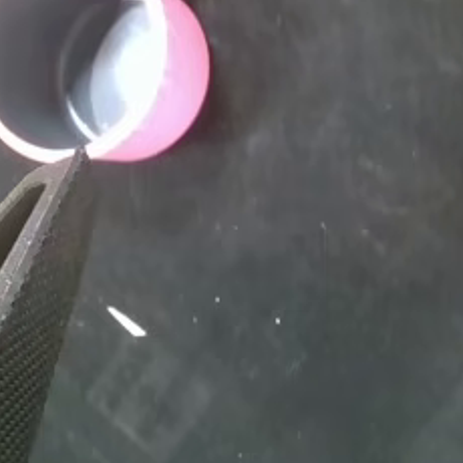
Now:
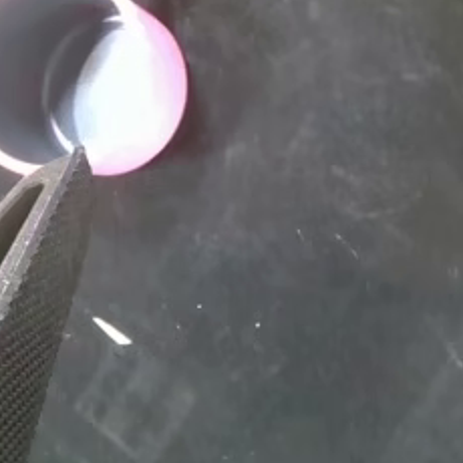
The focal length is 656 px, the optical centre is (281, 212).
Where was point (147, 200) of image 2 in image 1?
[166, 188]
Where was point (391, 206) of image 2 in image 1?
[422, 202]
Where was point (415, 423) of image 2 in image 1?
[440, 429]
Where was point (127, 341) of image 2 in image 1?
[142, 332]
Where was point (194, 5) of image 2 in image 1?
out of view
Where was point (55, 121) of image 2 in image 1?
[71, 104]
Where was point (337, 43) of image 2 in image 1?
[369, 28]
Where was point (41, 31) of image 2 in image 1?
[57, 8]
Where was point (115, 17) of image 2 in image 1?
out of view
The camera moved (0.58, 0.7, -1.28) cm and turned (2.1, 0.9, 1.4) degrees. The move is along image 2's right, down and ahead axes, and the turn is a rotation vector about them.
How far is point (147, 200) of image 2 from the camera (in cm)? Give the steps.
Same point in image 1: (166, 188)
Lens distortion: small
With the camera's turn undone = (166, 188) rotated by (-2.1, -0.9, -1.4) degrees = (155, 215)
Shift in y = 215 - 200 = 15 px
Pixels from centre = 215 - 212 = 3 px
Depth = (focal length * move down - pixels from centre * move ahead) / shift = (656 * 0.7 - 3 * (-1.28)) / 15 = (459.2 - (-3.84)) / 15 = 463.04 / 15 = 30.9 cm
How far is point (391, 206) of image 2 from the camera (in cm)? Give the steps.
Same point in image 1: (422, 202)
Lens distortion: small
With the camera's turn undone = (422, 202) rotated by (-2.1, -0.9, -1.4) degrees = (411, 223)
Shift in x = 411 - 391 = 20 px
Pixels from centre = 411 - 281 = 130 px
Depth = (focal length * move right - pixels from centre * move ahead) / shift = (656 * 0.58 - 130 * (-1.28)) / 20 = (380.48 - (-166.4)) / 20 = 546.88 / 20 = 27.3 cm
